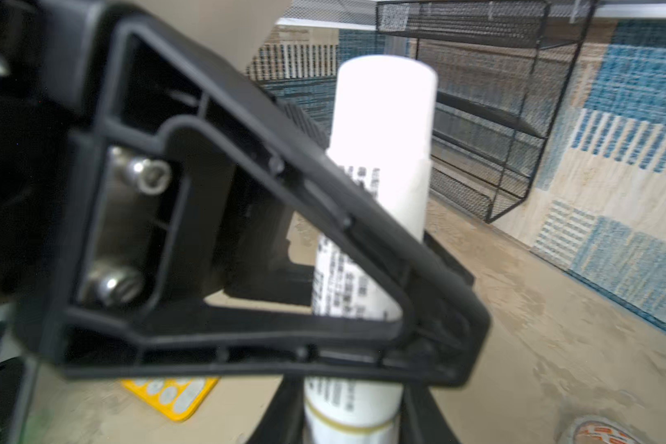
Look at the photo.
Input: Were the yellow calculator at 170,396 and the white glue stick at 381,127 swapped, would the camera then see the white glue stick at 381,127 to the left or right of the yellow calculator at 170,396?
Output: Left
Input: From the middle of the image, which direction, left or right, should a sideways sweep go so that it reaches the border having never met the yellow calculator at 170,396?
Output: Right
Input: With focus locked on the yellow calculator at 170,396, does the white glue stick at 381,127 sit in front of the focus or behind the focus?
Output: In front of the focus
